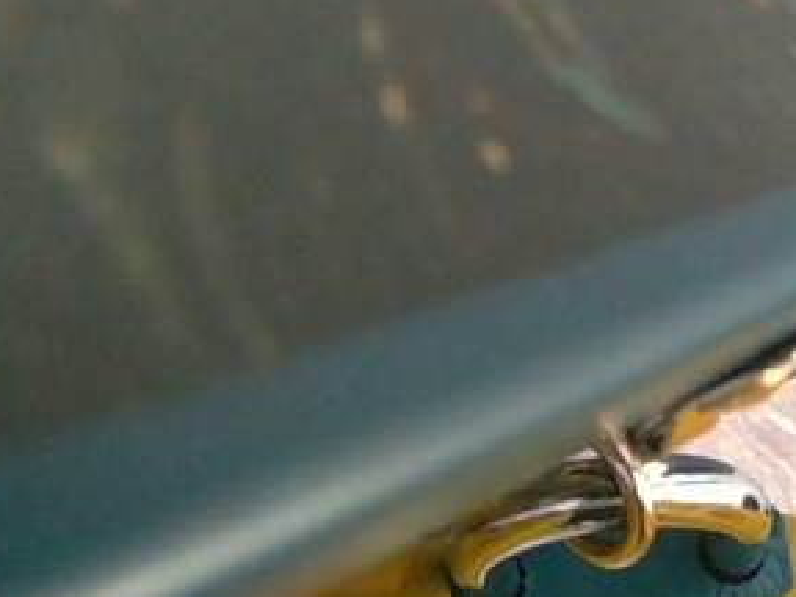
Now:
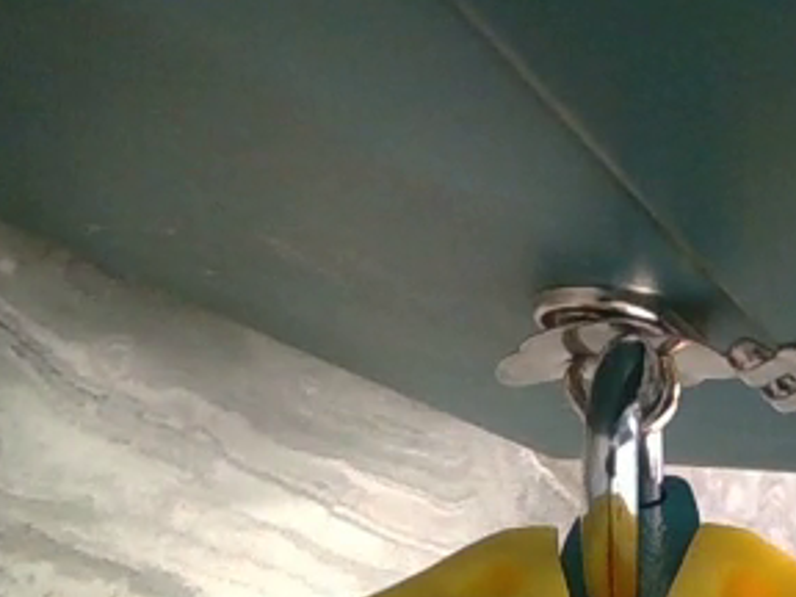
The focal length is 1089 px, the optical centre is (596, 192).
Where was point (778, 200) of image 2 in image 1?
out of view
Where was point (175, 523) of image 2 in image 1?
out of view
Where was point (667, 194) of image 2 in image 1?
out of view
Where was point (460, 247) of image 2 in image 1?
out of view
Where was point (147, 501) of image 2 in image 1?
out of view
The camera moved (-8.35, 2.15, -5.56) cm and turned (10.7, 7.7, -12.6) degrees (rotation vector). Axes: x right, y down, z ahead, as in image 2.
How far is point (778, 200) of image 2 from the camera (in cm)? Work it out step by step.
Same point in image 1: out of view, so can't triangulate
Depth by eye ≈ 6.6 cm
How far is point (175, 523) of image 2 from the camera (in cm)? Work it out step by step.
Same point in image 1: out of view, so can't triangulate
Depth by eye ≈ 12.5 cm
